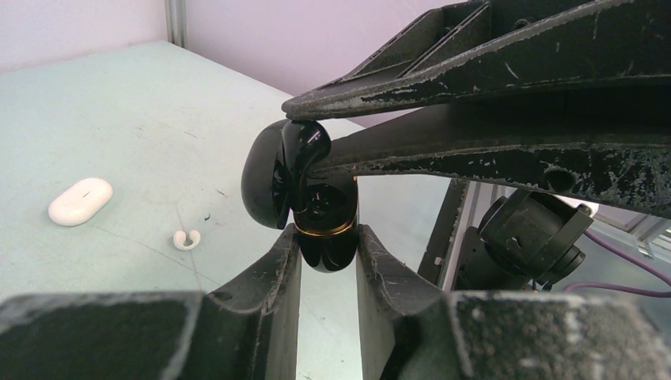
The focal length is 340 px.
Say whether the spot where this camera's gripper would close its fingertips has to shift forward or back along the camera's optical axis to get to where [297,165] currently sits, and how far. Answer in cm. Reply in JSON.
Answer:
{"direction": "back", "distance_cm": 4.2}

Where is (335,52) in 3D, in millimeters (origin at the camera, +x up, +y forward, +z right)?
(269, 661, -5)

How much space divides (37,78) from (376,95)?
2.255ft

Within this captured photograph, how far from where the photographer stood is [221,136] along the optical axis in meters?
0.536

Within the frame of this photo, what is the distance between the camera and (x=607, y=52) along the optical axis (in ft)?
0.251

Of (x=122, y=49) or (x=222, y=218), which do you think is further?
(x=122, y=49)

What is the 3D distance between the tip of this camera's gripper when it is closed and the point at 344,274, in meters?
0.252

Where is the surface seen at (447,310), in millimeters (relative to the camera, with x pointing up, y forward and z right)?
(-14, 40, 13)

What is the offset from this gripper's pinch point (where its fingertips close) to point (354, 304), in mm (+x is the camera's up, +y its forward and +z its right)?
(-103, 213, 21)

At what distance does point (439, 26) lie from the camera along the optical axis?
0.434 ft

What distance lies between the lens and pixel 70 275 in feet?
1.036

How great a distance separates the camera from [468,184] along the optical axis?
60.3 centimetres

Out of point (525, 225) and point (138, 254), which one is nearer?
point (525, 225)

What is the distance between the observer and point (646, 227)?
571 mm

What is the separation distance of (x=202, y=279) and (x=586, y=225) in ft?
1.204

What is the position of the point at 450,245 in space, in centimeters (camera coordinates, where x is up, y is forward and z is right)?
(-7.7, 47.4, 15.7)

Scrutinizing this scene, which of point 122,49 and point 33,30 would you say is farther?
point 122,49

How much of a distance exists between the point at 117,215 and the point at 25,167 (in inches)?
5.45

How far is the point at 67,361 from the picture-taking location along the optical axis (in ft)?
0.099

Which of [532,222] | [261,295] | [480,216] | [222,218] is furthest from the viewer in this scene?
[480,216]

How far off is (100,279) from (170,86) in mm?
415

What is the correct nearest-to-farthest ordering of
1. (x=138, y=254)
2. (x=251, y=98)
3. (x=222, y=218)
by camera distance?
(x=138, y=254), (x=222, y=218), (x=251, y=98)

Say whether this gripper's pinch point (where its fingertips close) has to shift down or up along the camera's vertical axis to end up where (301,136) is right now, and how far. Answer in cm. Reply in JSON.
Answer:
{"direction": "up", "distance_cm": 3.4}

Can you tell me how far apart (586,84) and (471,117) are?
0.030 metres

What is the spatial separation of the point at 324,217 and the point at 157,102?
569 mm

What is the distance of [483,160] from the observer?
9.9 centimetres

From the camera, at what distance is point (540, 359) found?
0.031m
